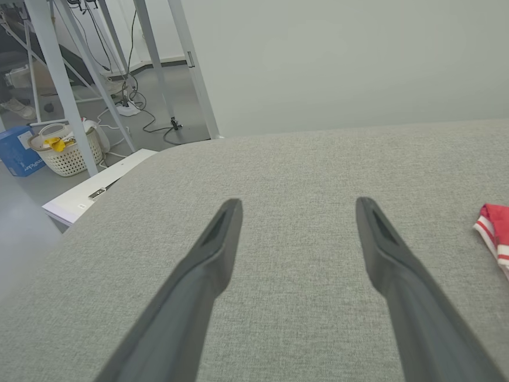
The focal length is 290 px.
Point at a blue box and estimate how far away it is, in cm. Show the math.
Position in the image: (23, 163)
Opposite edges: (7, 130), (29, 174)
Size in pixels = sqrt((29 - 7)^2 + (174 - 130)^2) = 49 px
True size ≈ 20.9 cm
Depth = focal length * true size / size in pixels = 290 * 20.9 / 49 = 123.7 cm
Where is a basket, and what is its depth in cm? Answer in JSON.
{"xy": [65, 163], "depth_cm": 117.6}
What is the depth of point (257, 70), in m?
0.592
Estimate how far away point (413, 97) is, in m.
0.563
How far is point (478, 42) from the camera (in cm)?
49.4
